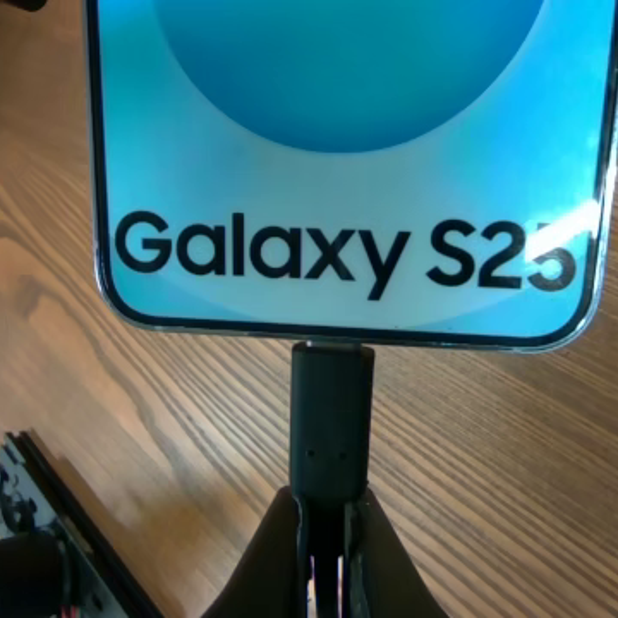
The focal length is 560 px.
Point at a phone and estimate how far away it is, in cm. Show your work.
Location: (354, 146)
Endpoints: (95, 175), (613, 175)
Size in the image = 613 - 95 = 518 px
Actual size ≈ 6.9 cm
Depth = focal length · actual size / size in the image = 560 · 6.9 / 518 = 7.5 cm
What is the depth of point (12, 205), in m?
0.594
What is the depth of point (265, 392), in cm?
36.8
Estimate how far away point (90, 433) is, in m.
0.468
